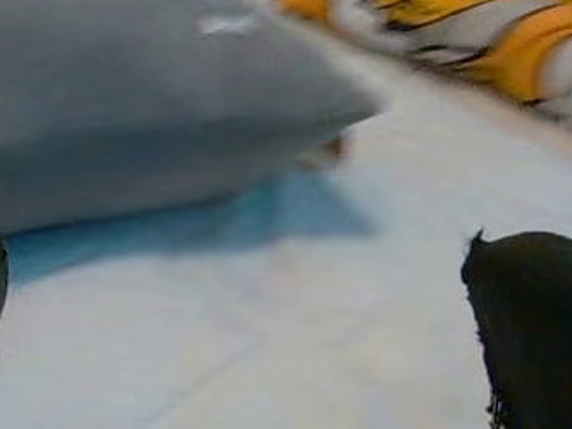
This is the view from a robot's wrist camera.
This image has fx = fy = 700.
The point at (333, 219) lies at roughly 46.1cm from the camera.
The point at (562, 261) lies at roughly 9.3cm from the camera.
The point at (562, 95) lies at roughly 58.2cm from the camera.
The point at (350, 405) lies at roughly 35.0cm from the camera.
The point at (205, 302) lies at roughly 38.8cm from the camera.
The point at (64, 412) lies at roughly 32.3cm from the camera.
